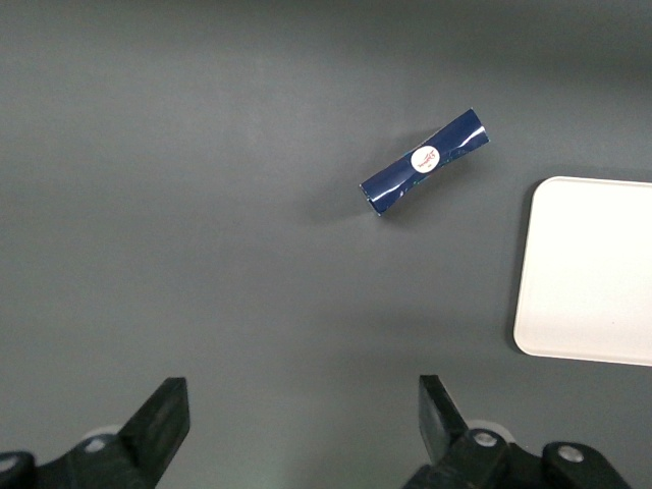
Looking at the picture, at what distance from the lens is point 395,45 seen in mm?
511

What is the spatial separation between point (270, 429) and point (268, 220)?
0.327 metres

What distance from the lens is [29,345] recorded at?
0.601 metres

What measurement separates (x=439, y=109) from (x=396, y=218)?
154 millimetres

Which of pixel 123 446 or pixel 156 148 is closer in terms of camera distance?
pixel 123 446

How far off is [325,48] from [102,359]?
0.559 metres

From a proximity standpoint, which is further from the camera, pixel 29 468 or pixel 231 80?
pixel 231 80

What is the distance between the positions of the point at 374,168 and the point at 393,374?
0.997ft

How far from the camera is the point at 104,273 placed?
578mm

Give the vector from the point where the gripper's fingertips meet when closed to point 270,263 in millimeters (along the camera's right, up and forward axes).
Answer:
(-72, 33, 405)

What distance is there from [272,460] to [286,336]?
21.2 centimetres

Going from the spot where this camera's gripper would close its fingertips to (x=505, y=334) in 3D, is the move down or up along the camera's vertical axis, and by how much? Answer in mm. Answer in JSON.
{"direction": "down", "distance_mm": 71}

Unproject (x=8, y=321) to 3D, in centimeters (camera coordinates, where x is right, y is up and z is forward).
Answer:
(-48.4, -10.8, 59.4)

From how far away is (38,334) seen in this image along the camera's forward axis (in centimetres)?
59.8

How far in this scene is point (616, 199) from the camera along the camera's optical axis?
0.510m

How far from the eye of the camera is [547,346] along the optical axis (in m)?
0.547

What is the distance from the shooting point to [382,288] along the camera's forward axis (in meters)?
0.569

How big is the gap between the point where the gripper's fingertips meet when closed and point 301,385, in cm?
46.4

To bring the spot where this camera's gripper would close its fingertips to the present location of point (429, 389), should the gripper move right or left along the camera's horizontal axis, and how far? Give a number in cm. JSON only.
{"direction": "right", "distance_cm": 4.6}

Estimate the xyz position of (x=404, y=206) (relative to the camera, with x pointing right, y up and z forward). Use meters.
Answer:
(0.105, 0.060, 0.548)

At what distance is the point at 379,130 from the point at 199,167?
253 mm

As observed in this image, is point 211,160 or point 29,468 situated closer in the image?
point 29,468

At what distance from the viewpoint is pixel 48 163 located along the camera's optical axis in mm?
550

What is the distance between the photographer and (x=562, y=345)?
1.793 ft

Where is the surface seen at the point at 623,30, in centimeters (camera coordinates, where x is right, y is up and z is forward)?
(36.9, 27.5, 49.4)
